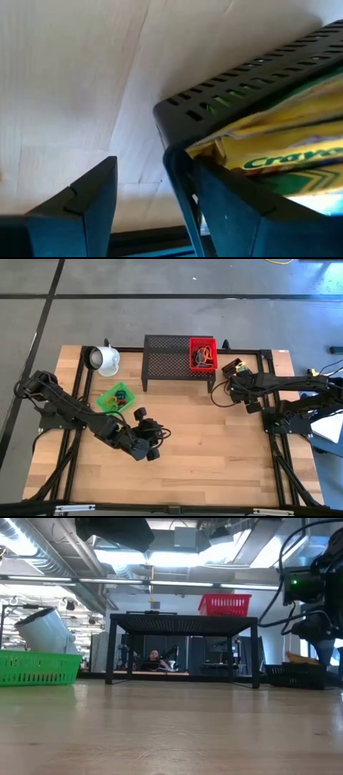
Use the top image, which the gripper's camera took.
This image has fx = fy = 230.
To be level with the black slotted basket @ (245, 89), the gripper must still advance 7 mm.
The TCP must translate sideways to align with the black slotted basket @ (245, 89), by 38 mm right.
